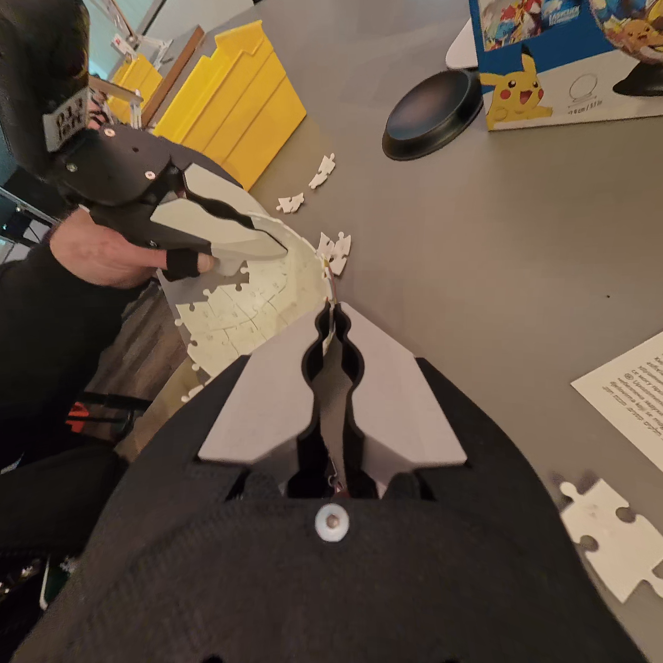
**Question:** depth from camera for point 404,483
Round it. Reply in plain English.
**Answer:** Point 404,483 sits about 6 centimetres away.

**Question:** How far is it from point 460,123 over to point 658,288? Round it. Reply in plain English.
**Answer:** Roughly 18 centimetres.

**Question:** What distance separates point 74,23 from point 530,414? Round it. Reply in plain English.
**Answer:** Approximately 28 centimetres.

